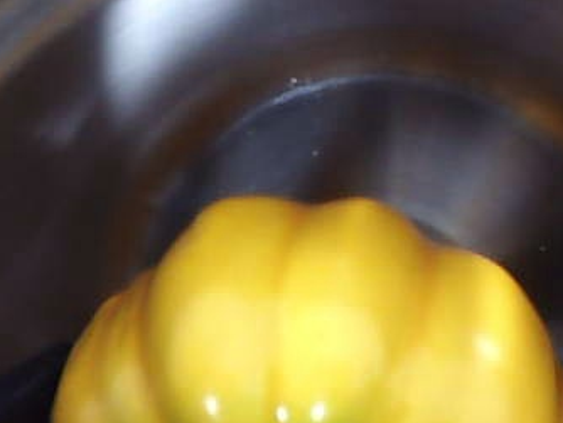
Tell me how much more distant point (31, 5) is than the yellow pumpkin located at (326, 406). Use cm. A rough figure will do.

2 centimetres

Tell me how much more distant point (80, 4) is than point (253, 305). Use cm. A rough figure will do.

2 centimetres

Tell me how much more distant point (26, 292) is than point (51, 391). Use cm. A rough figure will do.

3 centimetres

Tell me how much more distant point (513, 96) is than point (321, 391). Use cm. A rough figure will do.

6 centimetres

